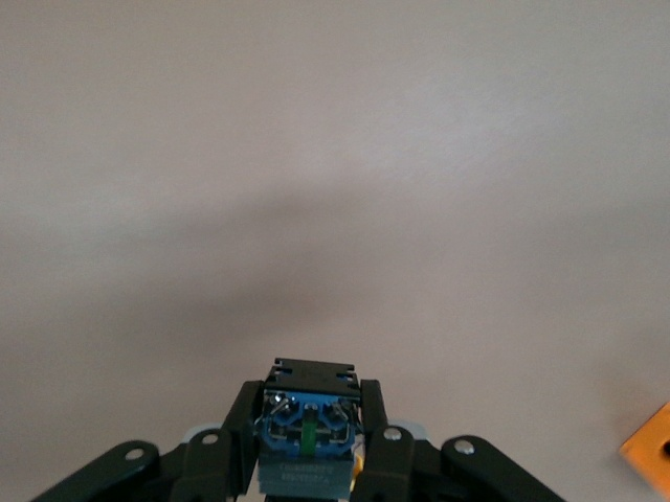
Along the camera's viewing axis, the button located at (309, 429) is fourteen centimetres out.
Along the camera's viewing axis, the spot at pixel (258, 98) is thirty-seven centimetres out.
Along the camera's viewing axis, the spot at pixel (71, 360) is forty-two centimetres out.
Along the camera's viewing axis, the spot at pixel (648, 110) is thirty-six centimetres out.
